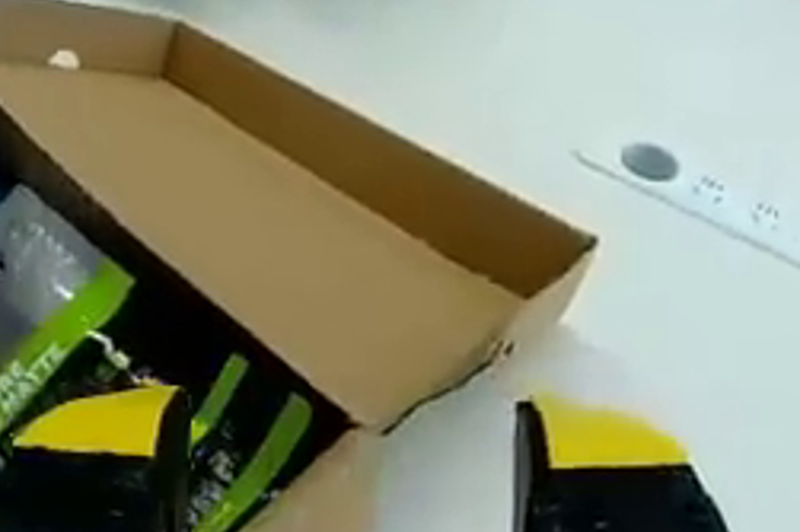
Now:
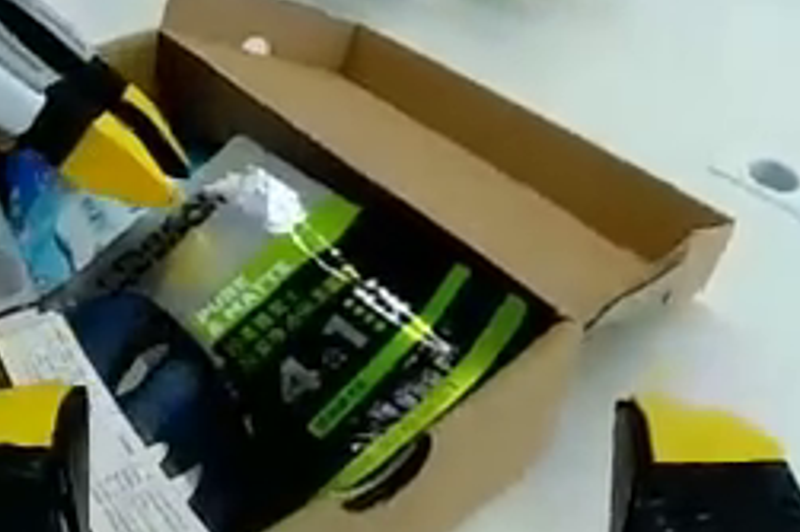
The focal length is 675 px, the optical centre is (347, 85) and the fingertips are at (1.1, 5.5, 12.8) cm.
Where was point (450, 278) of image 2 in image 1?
[227, 372]
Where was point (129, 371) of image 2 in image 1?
out of view
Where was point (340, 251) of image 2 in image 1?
[109, 334]
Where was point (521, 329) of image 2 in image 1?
[305, 438]
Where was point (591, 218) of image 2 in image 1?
[433, 238]
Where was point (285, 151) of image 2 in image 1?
[65, 207]
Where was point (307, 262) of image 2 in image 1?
[79, 346]
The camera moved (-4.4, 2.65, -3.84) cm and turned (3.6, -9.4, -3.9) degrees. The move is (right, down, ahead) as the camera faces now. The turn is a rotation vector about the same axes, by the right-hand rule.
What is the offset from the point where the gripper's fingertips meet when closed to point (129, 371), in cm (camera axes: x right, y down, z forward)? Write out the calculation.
Same point in image 1: out of view, so can't triangulate
Estimated depth ≈ 21.4 cm
Right of the camera ≈ -7.7 cm
Down from the camera ≈ 10.1 cm
Offset = (right, down, depth) - fingertips = (-7.7, 10.1, 21.4) - (1.1, 5.5, 12.8) = (-8.8, 4.6, 8.6) cm
Between the fingers? no
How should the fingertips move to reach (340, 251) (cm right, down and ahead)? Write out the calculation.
Same point in image 1: (109, 334)
Lens distortion: too large to triangulate
Estimated depth ≈ 23.5 cm
Right of the camera = (x - centre x) · depth / focal length = (340 - 347) · 23.5 / 675 = -0.2 cm
Down from the camera = (y - centre y) · depth / focal length = (251 - 85) · 23.5 / 675 = 5.8 cm
Offset = (right, down, depth) - fingertips = (-0.2, 5.8, 23.5) - (1.1, 5.5, 12.8) = (-1.3, 0.3, 10.7) cm
Between the fingers? no
